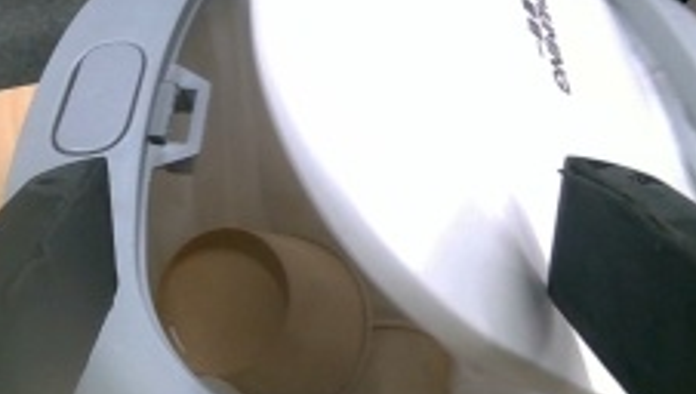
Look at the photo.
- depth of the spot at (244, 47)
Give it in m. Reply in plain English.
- Depth: 0.245 metres.
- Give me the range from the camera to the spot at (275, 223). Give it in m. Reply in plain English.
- It's roughly 0.301 metres from the lens.
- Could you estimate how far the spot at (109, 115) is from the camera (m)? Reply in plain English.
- 0.168 metres or so.
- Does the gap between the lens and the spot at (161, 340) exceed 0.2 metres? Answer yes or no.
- no
